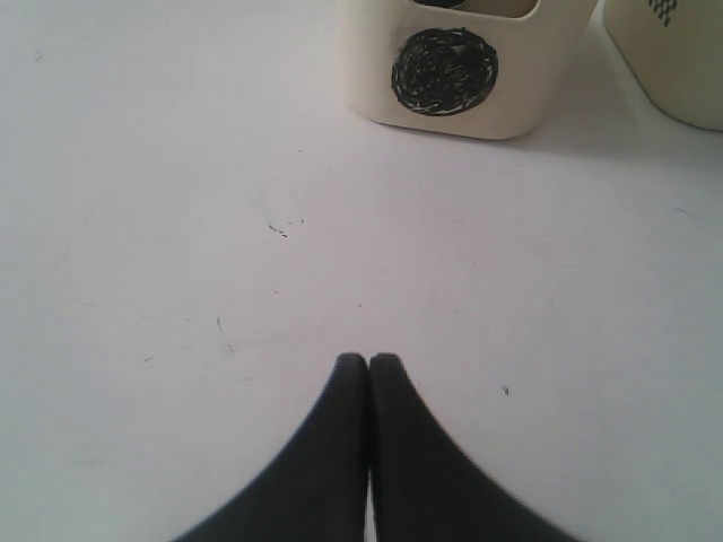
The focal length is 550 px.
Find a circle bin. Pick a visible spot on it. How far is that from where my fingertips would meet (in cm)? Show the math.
Where the fingertips would meet: at (367, 394), depth ≈ 12.0 cm
Circle bin: at (452, 68), depth ≈ 26.8 cm
Forward = object depth - fingertip depth = 26.8 - 12.0 = 14.8 cm
Right of the fingertips ≈ 4.3 cm
Down from the fingertips ≈ -11.7 cm
Distance = sqrt(forward^2 + right^2 + down^2) = sqrt(14.8^2 + 4.3^2 + (-11.7)^2) = 19.3 cm
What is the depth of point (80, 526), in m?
0.181
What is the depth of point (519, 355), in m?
0.230
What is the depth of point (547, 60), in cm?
26.4
